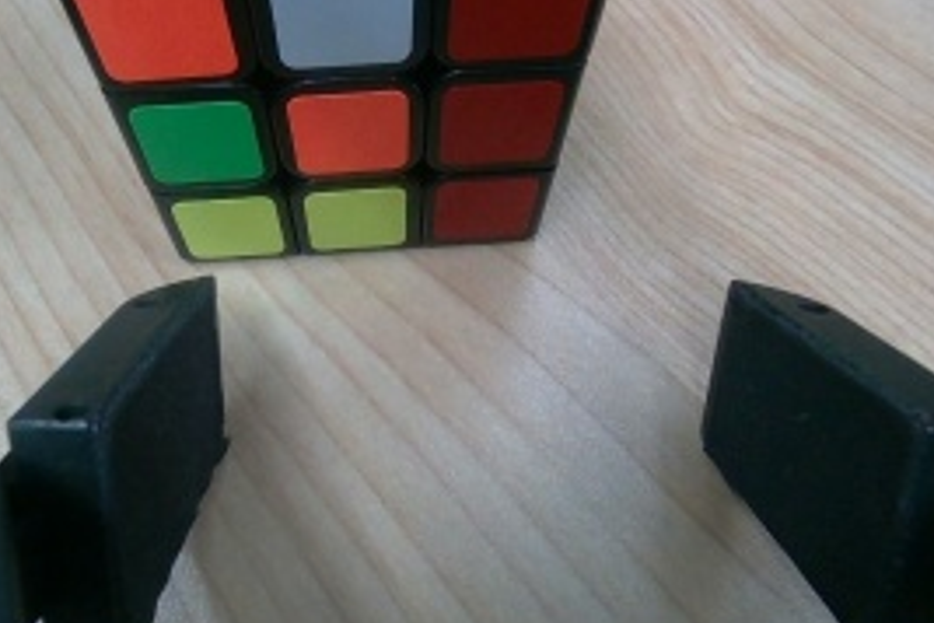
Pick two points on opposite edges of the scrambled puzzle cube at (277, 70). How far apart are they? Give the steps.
Actual size ≈ 4.9 cm
Edge pixels: (96, 70), (582, 70)
Size in the image = 582 − 96 = 486 px
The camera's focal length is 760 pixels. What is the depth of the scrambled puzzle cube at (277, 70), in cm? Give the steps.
Distance from the camera = focal length × actual size / size in the image = 760 × 4.9 / 486 = 7.7 cm
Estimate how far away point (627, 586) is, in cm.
9.5
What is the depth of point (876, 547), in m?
0.065
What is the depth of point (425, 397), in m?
0.107
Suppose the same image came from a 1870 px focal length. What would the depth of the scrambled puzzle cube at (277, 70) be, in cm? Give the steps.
Distance from the camera = focal length × actual size / size in the image = 1870 × 4.9 / 486 = 18.9 cm
